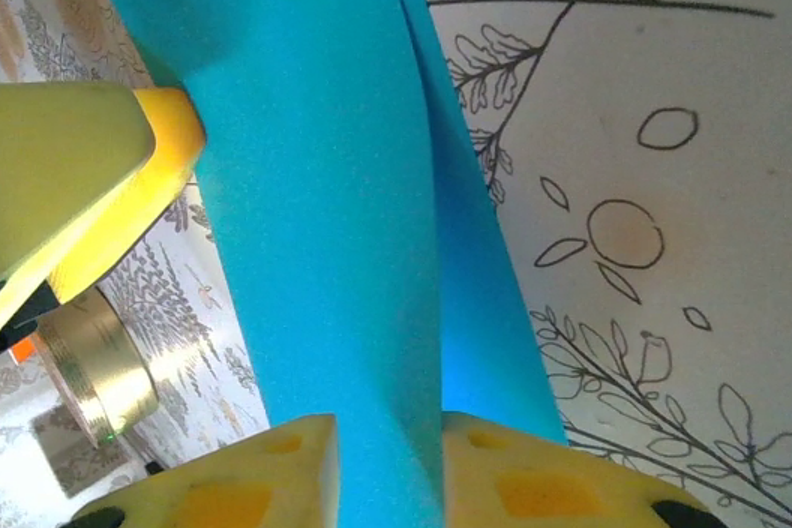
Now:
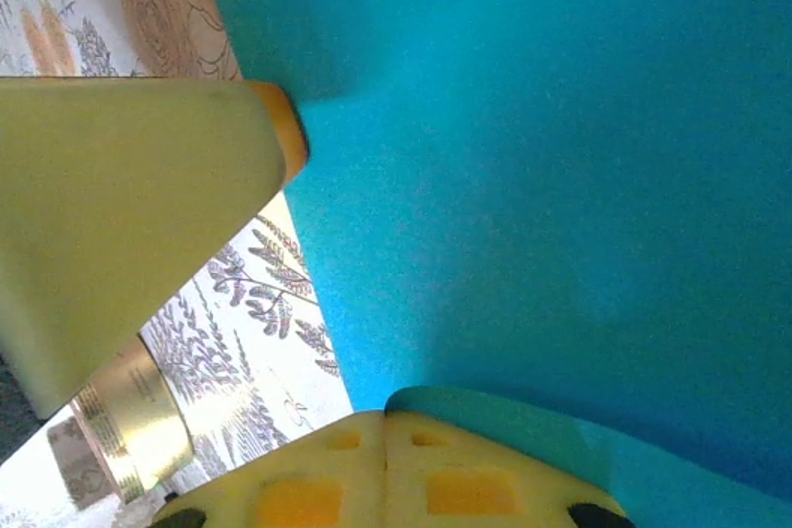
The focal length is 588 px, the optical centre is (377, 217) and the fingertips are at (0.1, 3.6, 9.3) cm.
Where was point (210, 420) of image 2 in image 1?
[171, 365]
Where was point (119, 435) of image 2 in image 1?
[87, 380]
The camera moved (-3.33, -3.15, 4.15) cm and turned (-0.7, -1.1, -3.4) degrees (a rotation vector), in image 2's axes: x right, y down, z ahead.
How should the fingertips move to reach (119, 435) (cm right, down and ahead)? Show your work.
Match in image 1: (87, 380)
Lens distortion: small
Without the rotation = (87, 380) rotated by (0.7, 1.1, 3.4) degrees = (93, 354)
Disparity in y = 354 - 435 = -81 px
Pixels from centre = 354 - 217 = 137 px
Depth = (focal length * move down - pixels from centre * move ahead) / disparity = (588 * (-3.15) - 137 * 4.15) / (-81) = (-1852.2 - 568.55) / (-81) = -2420.75 / (-81) = 29.9 cm
Right of the camera ≈ -13.3 cm
Down from the camera ≈ 11.2 cm
Offset = (right, down, depth) - fingertips = (-13.3, 11.2, 29.9) - (0.1, 3.6, 9.3) = (-13.4, 7.6, 20.6) cm
Between the fingers? no
